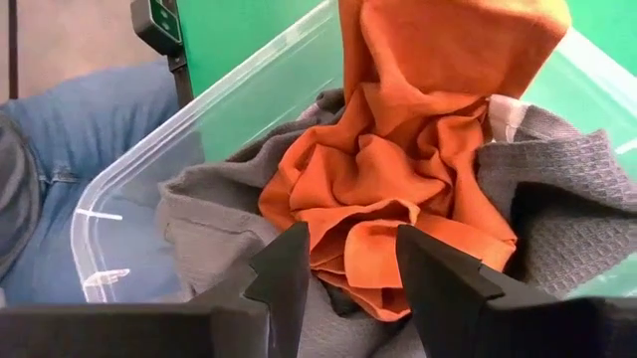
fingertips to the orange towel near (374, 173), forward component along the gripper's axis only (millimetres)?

58 mm

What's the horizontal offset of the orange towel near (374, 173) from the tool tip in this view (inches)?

0.5 in to the right

